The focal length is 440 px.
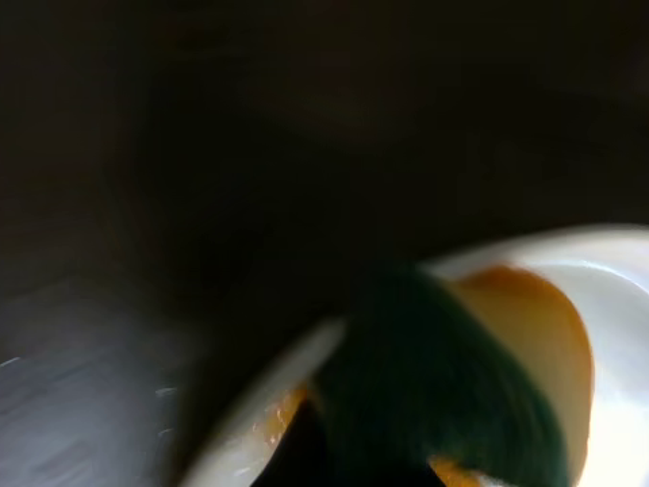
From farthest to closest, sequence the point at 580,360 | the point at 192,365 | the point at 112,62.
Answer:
1. the point at 580,360
2. the point at 192,365
3. the point at 112,62

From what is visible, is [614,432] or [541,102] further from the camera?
[614,432]

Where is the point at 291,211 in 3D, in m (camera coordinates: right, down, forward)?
(-0.006, -0.006, 0.084)

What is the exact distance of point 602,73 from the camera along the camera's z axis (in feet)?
0.299

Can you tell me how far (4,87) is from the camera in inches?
2.69

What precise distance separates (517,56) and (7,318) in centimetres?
10.6

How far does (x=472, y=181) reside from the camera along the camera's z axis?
0.300ft

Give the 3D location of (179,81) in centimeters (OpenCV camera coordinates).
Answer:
(-2.3, -2.6, 7.3)

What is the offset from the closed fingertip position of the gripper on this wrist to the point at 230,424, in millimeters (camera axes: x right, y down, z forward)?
(-25, 5, 1)

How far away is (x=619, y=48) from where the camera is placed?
0.090 metres

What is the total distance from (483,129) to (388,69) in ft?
0.079

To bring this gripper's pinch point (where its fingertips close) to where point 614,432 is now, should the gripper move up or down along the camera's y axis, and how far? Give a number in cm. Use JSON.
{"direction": "down", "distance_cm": 2.3}

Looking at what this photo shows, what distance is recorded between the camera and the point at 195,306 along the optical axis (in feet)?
0.283

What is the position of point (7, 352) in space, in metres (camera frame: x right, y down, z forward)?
(-0.056, 0.019, 0.080)

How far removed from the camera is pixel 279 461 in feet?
0.201

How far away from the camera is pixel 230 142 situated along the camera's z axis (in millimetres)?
78

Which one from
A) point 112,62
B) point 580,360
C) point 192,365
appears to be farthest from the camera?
point 580,360

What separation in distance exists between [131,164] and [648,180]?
0.380ft

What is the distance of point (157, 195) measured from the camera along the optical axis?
0.078 metres

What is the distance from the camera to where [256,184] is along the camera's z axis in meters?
0.081

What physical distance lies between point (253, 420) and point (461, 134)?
0.245ft

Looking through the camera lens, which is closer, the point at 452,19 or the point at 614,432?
the point at 452,19

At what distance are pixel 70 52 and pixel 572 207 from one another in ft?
0.340

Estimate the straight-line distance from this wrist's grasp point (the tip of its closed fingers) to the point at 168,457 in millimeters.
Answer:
40

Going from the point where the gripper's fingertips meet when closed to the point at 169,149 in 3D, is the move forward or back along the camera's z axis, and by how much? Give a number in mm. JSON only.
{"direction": "back", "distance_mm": 19}
